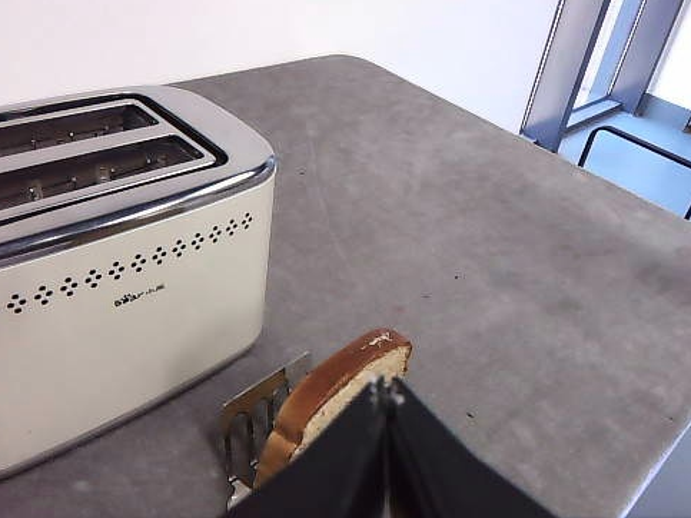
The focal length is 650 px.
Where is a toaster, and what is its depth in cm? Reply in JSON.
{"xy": [90, 309], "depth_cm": 36.9}
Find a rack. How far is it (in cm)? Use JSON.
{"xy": [255, 417], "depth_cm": 47.8}
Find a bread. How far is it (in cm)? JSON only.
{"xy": [339, 382], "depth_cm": 34.1}
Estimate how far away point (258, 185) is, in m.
0.420
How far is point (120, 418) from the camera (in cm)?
44.3
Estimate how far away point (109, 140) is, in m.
0.415
